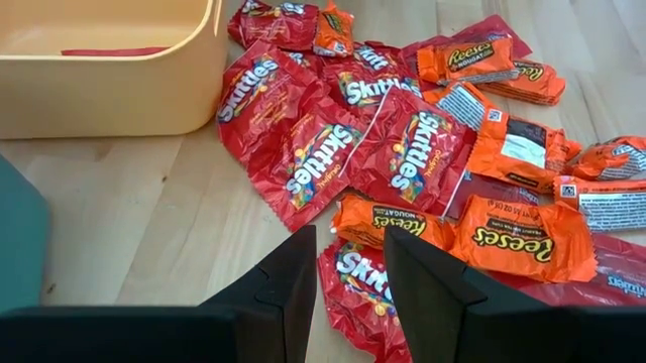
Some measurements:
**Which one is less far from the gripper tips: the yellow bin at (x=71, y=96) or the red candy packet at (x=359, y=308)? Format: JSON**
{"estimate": "red candy packet"}

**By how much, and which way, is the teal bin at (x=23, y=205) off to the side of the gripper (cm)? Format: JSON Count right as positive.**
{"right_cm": -16.9}

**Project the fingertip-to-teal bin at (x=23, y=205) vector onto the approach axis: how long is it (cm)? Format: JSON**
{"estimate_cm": 5.9}

